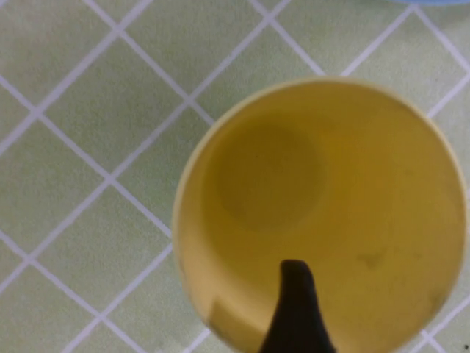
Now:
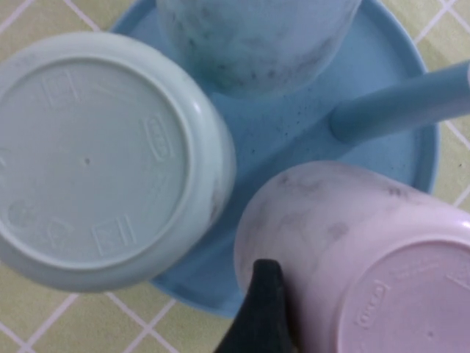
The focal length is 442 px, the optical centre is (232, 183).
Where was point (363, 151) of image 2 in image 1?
out of view
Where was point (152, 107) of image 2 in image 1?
out of view
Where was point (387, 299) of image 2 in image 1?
out of view
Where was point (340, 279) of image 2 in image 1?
out of view
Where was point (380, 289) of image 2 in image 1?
out of view
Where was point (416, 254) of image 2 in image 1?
out of view
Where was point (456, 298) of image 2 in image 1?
out of view
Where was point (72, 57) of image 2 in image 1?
out of view
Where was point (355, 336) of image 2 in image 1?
out of view
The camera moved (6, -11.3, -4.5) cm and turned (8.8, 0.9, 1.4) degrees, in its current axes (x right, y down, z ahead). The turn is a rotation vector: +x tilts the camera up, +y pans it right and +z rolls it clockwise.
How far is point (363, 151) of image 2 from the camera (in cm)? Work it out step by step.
In image 1: out of view, so can't triangulate
Estimated depth ≈ 25.4 cm
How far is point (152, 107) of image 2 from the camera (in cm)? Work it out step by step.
In image 1: out of view, so can't triangulate
Estimated depth ≈ 10.4 cm
